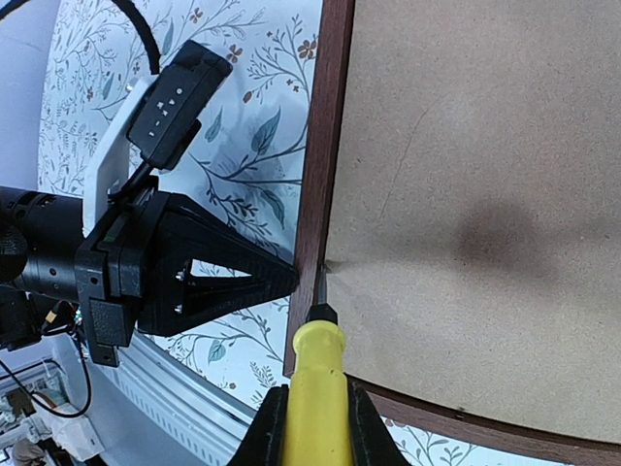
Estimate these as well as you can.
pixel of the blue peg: not found
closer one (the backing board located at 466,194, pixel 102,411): the backing board located at 466,194
